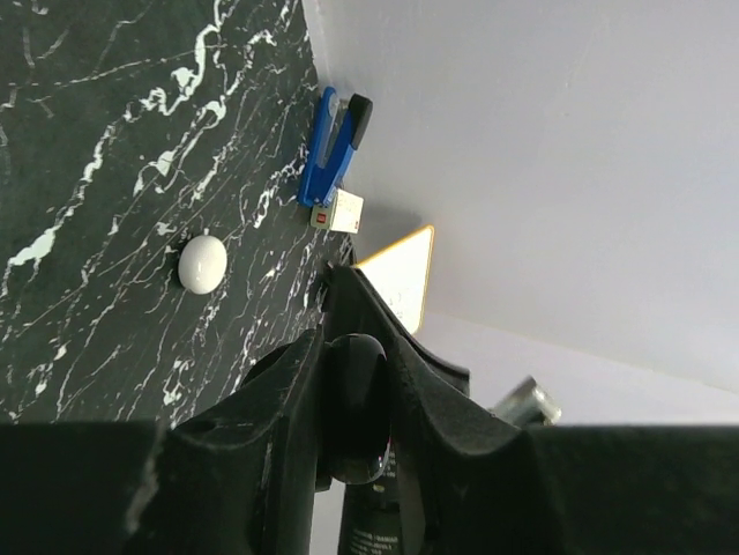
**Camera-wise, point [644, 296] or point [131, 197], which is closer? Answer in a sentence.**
Comparing point [644, 296] with point [131, 197], the nearer to the camera is point [131, 197].

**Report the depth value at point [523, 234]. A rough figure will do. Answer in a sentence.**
The camera sees point [523, 234] at a depth of 723mm.

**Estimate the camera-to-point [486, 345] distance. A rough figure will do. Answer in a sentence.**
Point [486, 345] sits 994mm from the camera.

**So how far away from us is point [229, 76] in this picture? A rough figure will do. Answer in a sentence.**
Point [229, 76] has a depth from the camera of 371mm.

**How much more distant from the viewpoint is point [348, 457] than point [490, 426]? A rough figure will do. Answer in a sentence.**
The depth of point [348, 457] exceeds that of point [490, 426] by 54mm.

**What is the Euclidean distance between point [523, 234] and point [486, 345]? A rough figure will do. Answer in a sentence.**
From point [523, 234] to point [486, 345] it is 347mm.

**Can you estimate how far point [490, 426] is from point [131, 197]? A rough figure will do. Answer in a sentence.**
The segment joining point [131, 197] and point [490, 426] has a length of 297mm.

